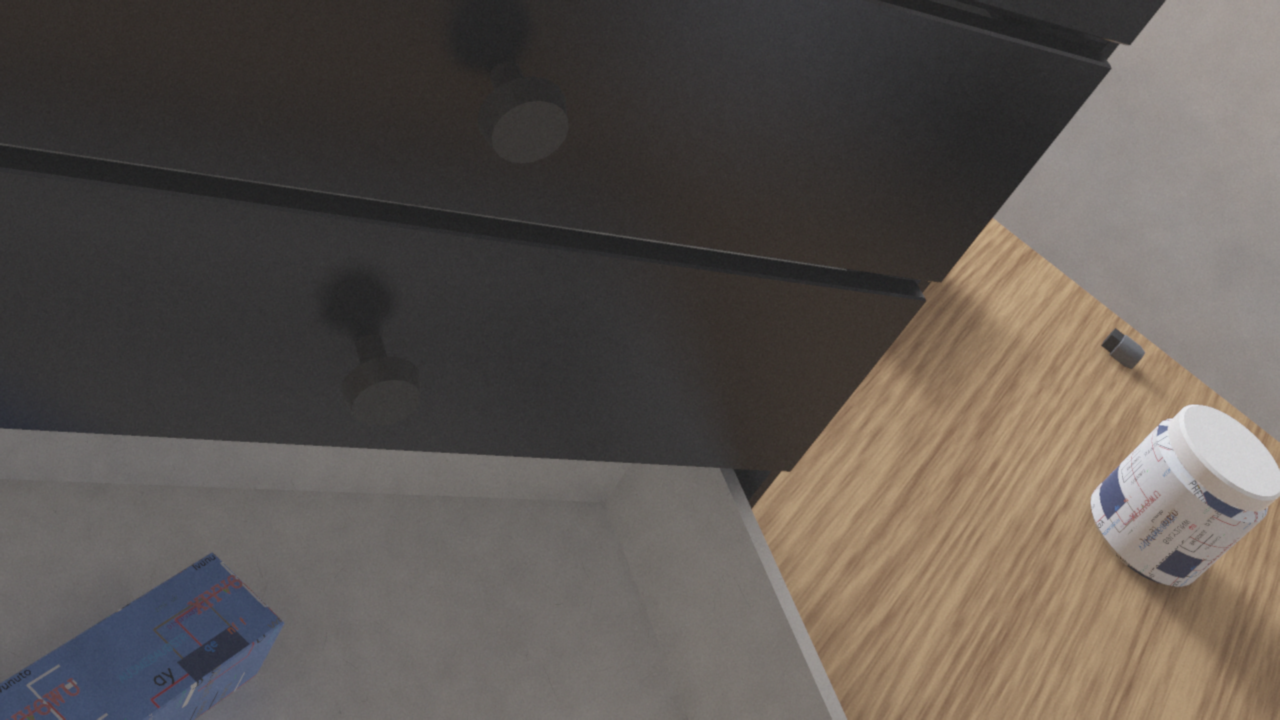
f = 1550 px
The camera's distance to the plug at [1123, 349] comes out to 1211 mm.
The surface at [781, 486] lies at roughly 915 mm from the camera.
From where the picture was taken, the surface at [272, 70] is about 451 mm away.
In terms of distance to the camera, between the surface at [26, 524] and the jar at [1185, 495] the larger belongs to the jar at [1185, 495].
